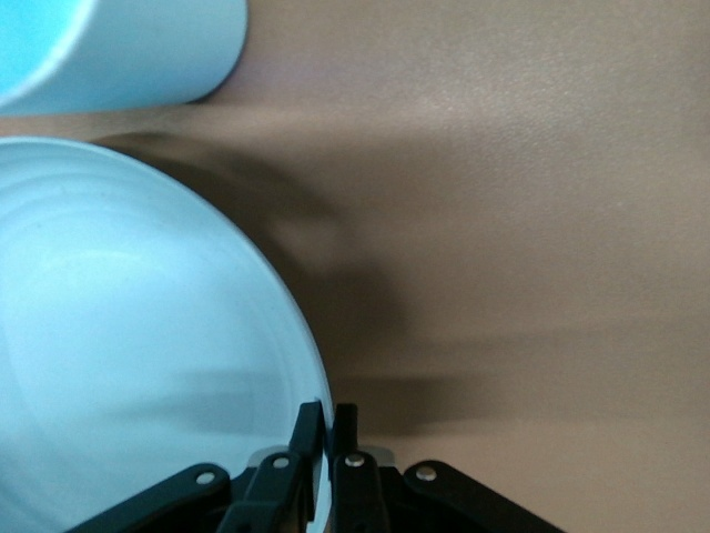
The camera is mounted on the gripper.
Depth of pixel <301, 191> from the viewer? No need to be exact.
I'd estimate 15 centimeters.
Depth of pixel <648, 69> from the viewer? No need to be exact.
I'd estimate 13 centimeters.
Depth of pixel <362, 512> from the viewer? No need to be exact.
I'd estimate 9 centimeters.
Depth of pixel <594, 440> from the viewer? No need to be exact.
I'd estimate 17 centimeters.
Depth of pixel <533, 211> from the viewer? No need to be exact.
I'd estimate 15 centimeters.
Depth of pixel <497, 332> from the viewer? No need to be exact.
I'd estimate 16 centimeters.
